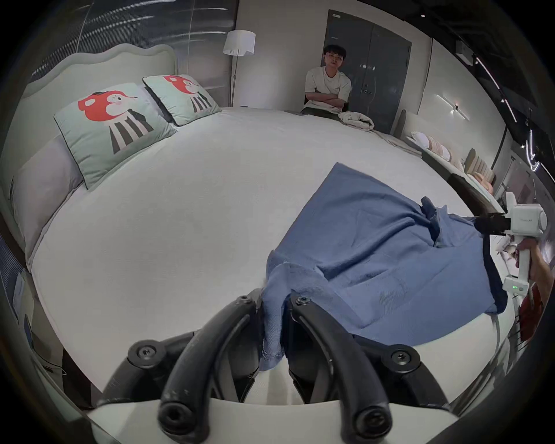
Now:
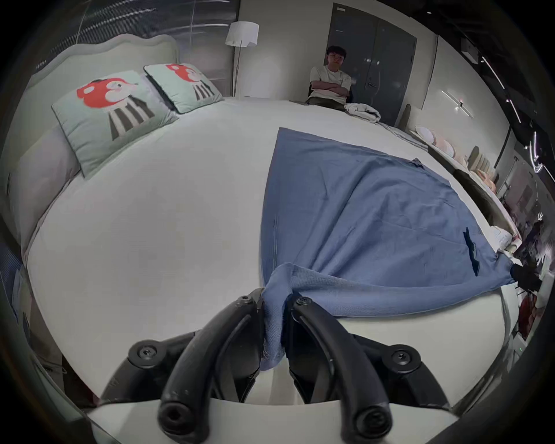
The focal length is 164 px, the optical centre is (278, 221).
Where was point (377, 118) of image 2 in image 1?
[371, 126]
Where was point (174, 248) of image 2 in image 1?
[174, 260]
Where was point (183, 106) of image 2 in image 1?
[181, 118]
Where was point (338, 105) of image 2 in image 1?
[332, 115]
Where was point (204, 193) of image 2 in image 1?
[200, 210]
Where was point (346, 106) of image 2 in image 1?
[340, 115]
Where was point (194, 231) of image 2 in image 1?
[191, 245]
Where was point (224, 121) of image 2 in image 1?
[220, 135]
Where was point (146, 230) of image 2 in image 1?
[149, 243]
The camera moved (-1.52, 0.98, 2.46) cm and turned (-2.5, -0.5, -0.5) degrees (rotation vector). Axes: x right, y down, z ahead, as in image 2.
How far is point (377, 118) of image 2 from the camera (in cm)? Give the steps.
Match in image 1: (371, 126)
Lens distortion: too large to triangulate
Depth by eye ≈ 82.0 cm
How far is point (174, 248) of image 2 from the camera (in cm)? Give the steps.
Match in image 1: (174, 260)
Lens distortion: too large to triangulate
Depth by eye ≈ 15.1 cm
